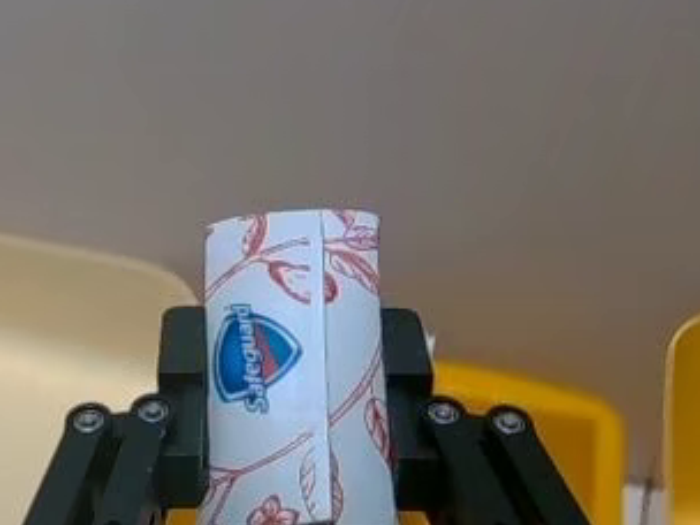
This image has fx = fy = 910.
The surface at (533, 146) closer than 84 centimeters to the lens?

Yes.

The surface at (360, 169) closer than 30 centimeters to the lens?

No.

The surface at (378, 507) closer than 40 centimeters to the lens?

Yes.

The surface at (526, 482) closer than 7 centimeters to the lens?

No.

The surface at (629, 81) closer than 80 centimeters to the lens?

Yes.

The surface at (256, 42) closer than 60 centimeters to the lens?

Yes.

